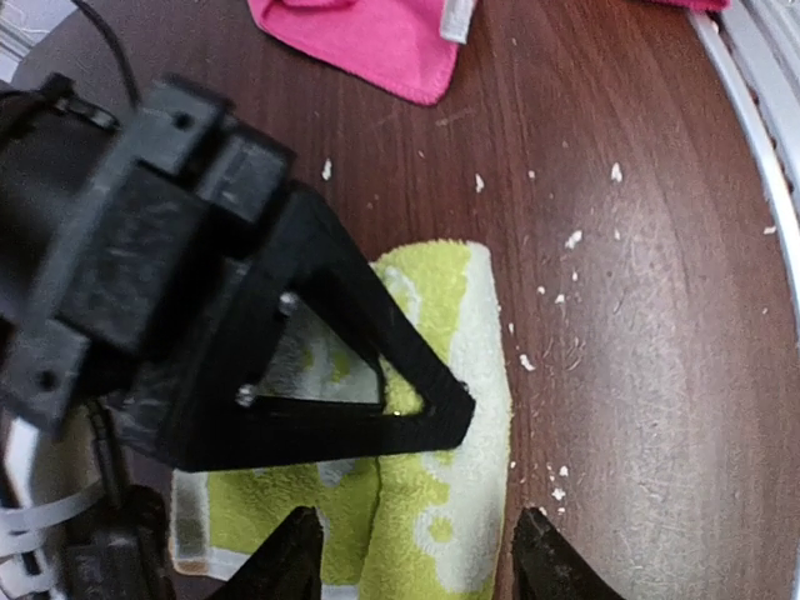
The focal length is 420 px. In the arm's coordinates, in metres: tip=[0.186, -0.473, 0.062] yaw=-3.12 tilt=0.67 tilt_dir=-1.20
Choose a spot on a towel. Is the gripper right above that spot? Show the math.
Towel: pixel (413, 521)
Going straight down, the gripper lands at: (427, 516)
Error right in the image ≈ -0.004 m
Error up in the image ≈ -0.002 m
Image right, in the arm's axes = (cos(yaw), sin(yaw)) = (cos(-3.12), sin(-3.12)) = (-1.000, -0.022)
Image up, in the arm's axes = (-sin(yaw), cos(yaw)) = (0.022, -1.000)
Move = error right × image right + error up × image up = -0.004 × (-1.000, -0.022) + (-0.002) × (0.022, -1.000) = (0.004, 0.002) m
Goal = tip + move = (0.186, -0.473) + (0.004, 0.002) = (0.190, -0.471) m
Length of the move = √(0.004² + 0.002²) = 0.004 m
Lined up (within 0.02 m)? 0.004 < 0.02, so yes
